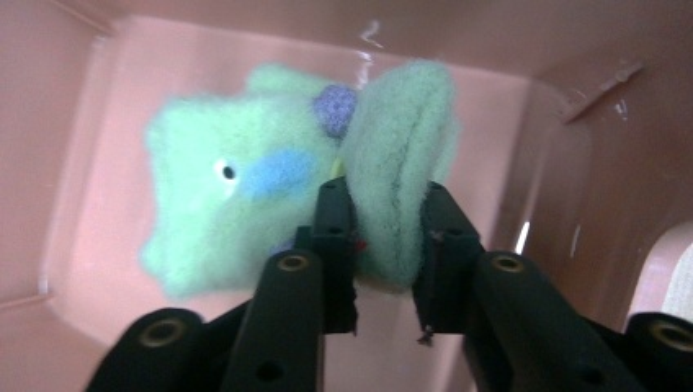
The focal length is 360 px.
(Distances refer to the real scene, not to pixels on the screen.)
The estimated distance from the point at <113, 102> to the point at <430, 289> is 20.2 centimeters.
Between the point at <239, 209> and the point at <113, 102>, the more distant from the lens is the point at <113, 102>.
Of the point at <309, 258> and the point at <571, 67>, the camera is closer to the point at <309, 258>.
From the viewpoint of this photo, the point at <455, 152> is 13.9 centimeters away.
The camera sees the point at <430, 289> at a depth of 7.7 centimeters.
